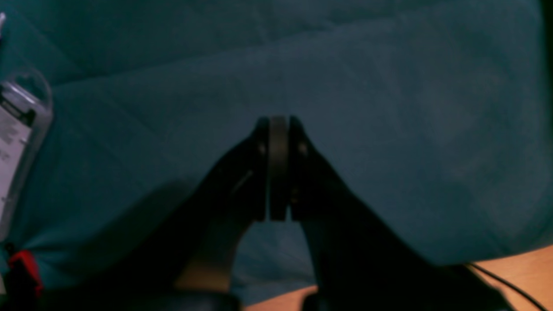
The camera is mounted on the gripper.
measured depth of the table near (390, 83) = 15 centimetres
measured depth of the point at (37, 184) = 19 centimetres
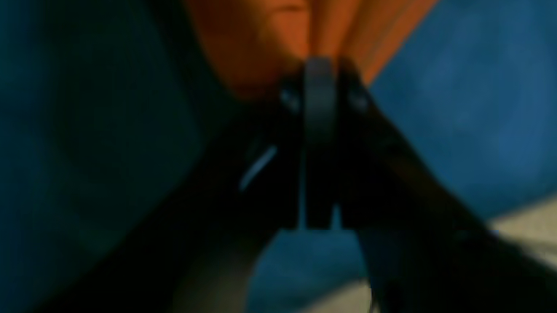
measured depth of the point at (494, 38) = 19 centimetres
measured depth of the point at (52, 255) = 22 centimetres
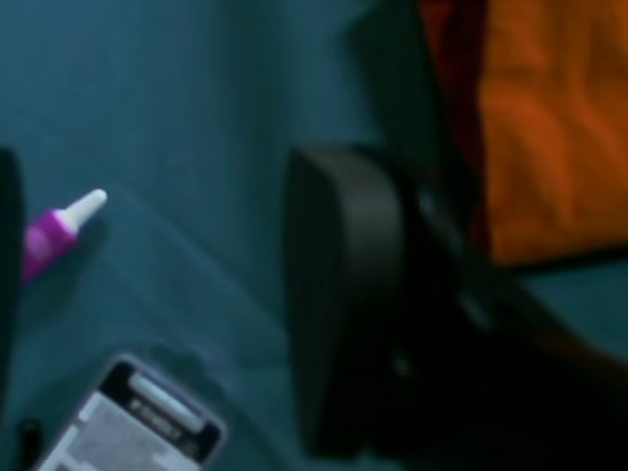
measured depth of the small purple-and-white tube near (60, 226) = 25 centimetres
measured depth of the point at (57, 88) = 27 centimetres
